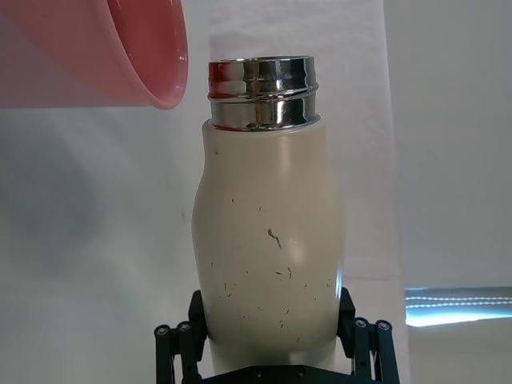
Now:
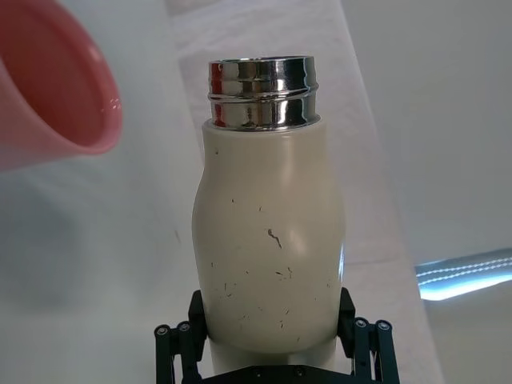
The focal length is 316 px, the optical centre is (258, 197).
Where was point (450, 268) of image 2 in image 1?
[434, 297]
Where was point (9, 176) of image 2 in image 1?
[37, 116]
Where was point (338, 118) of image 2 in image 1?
[359, 127]
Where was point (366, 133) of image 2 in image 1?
[384, 148]
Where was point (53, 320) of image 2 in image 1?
[57, 287]
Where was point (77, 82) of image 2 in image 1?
[145, 21]
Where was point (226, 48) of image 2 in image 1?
[259, 34]
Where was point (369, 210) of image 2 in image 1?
[373, 226]
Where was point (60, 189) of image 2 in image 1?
[85, 142]
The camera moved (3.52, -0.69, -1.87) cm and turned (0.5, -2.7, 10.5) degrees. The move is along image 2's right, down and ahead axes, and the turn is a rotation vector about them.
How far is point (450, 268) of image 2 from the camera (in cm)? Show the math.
Same point in image 1: (434, 297)
Lens distortion: small
Corrected for the turn = (434, 297) rotated by (-0.5, 2.7, -10.5) degrees = (471, 267)
Parallax in x = 471 − 450 = 21 px
Pixels from centre = 471 − 258 = 213 px
Depth = (focal length × move right − pixels from centre × move ahead) / parallax = (316 × 3.52 − 213 × (-1.87)) / 21 = (1112.32 − (-398.31)) / 21 = 1510.63 / 21 = 71.9 cm
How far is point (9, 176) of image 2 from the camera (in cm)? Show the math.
Same point in image 1: (37, 116)
Lens distortion: small
Corrected for the turn = (37, 116) rotated by (-0.5, 2.7, -10.5) degrees = (48, 160)
Parallax in x = 48 − 9 = 39 px
Pixels from centre = 48 − 258 = -210 px
Depth = (focal length × move right − pixels from centre × move ahead) / parallax = (316 × 3.52 − (-210) × (-1.87)) / 39 = (1112.32 − 392.7) / 39 = 719.62 / 39 = 18.5 cm
